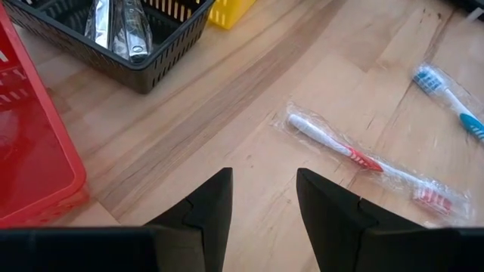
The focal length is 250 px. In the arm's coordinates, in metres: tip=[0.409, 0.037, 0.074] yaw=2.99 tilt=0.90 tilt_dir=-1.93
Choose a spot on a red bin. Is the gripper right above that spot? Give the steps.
Red bin: pixel (31, 151)
Going straight down, the gripper lands at: (232, 217)
Offset right in the picture ~ -0.139 m
Offset up in the picture ~ 0.035 m
Picture right, in the arm's axes = (cos(yaw), sin(yaw)) = (cos(2.99), sin(2.99)) = (-0.989, 0.151)
Picture up, in the arm's axes = (-sin(yaw), cos(yaw)) = (-0.151, -0.989)
Move = offset right * picture right + offset up * picture up = -0.139 * (-0.989, 0.151) + 0.035 * (-0.151, -0.989) = (0.132, -0.056) m
Target = tip + move = (0.409, 0.037) + (0.132, -0.056) = (0.541, -0.019) m
Length of the move = sqrt(0.132**2 + (-0.056)**2) = 0.143 m
Lined up (within 0.02 m)? 0.143 >= 0.02, so no
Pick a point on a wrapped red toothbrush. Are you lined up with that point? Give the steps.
Wrapped red toothbrush: pixel (363, 158)
Going straight down, the gripper lands at: (232, 217)
Offset right in the picture ~ 0.113 m
Offset up in the picture ~ 0.054 m
Picture right, in the arm's axes = (cos(yaw), sin(yaw)) = (cos(2.99), sin(2.99)) = (-0.989, 0.151)
Picture up, in the arm's axes = (-sin(yaw), cos(yaw)) = (-0.151, -0.989)
Move = offset right * picture right + offset up * picture up = 0.113 * (-0.989, 0.151) + 0.054 * (-0.151, -0.989) = (-0.120, -0.036) m
Target = tip + move = (0.409, 0.037) + (-0.120, -0.036) = (0.289, 0.001) m
Length of the move = sqrt((-0.120)**2 + (-0.036)**2) = 0.125 m
Lined up (within 0.02 m)? 0.125 >= 0.02, so no
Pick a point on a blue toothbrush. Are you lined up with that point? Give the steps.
Blue toothbrush: pixel (450, 98)
Going straight down, the gripper lands at: (232, 217)
Offset right in the picture ~ 0.242 m
Offset up in the picture ~ 0.137 m
Picture right, in the arm's axes = (cos(yaw), sin(yaw)) = (cos(2.99), sin(2.99)) = (-0.989, 0.151)
Picture up, in the arm's axes = (-sin(yaw), cos(yaw)) = (-0.151, -0.989)
Move = offset right * picture right + offset up * picture up = 0.242 * (-0.989, 0.151) + 0.137 * (-0.151, -0.989) = (-0.260, -0.099) m
Target = tip + move = (0.409, 0.037) + (-0.260, -0.099) = (0.149, -0.062) m
Length of the move = sqrt((-0.260)**2 + (-0.099)**2) = 0.278 m
Lined up (within 0.02 m)? 0.278 >= 0.02, so no
